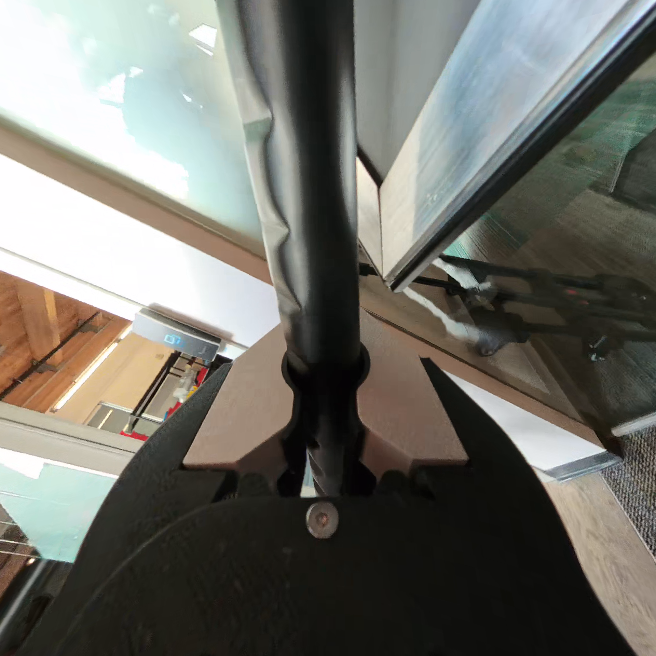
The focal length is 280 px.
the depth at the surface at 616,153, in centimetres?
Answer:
108.6 cm
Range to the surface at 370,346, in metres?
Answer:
0.101 m
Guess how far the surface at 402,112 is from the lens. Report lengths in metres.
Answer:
0.138 m
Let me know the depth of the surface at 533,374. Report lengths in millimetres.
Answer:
718 mm
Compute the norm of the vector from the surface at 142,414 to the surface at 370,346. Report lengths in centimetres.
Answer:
505.3 cm
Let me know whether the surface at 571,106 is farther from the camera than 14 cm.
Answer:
no
